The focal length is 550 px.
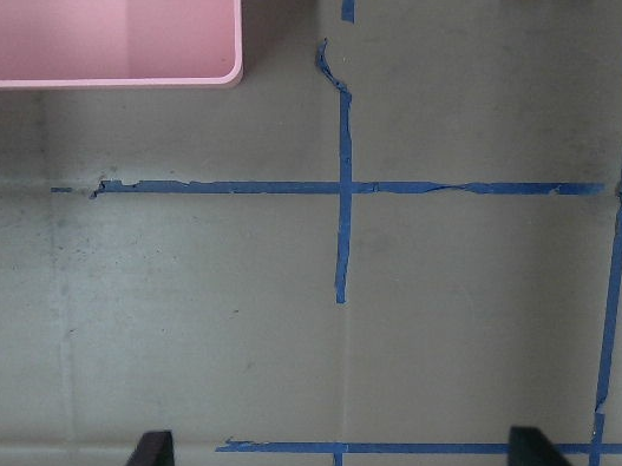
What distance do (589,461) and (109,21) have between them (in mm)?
574

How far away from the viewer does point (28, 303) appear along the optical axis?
1.564 ft

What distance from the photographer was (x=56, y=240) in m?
0.469

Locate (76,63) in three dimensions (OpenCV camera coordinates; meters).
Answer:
(-0.192, -0.139, 0.446)

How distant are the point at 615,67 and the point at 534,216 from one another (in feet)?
0.449

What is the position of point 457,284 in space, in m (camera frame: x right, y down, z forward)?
(0.128, 0.046, 0.483)

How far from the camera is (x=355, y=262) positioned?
18.82 inches

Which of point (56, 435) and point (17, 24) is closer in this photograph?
point (17, 24)

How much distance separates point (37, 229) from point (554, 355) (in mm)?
468

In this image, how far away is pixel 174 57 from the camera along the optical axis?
0.448 m

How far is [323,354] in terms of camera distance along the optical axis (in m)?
0.490

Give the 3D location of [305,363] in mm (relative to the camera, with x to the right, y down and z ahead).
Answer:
(-5, 118, 490)

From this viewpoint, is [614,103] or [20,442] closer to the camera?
[614,103]

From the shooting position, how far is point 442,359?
493 millimetres

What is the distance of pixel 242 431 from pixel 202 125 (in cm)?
27.6

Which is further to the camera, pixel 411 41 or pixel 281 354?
pixel 281 354

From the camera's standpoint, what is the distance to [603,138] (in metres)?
0.468

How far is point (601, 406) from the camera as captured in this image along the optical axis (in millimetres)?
503

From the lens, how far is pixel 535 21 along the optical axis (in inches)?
17.83

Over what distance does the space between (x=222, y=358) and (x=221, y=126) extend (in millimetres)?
203

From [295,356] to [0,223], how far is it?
0.281 metres
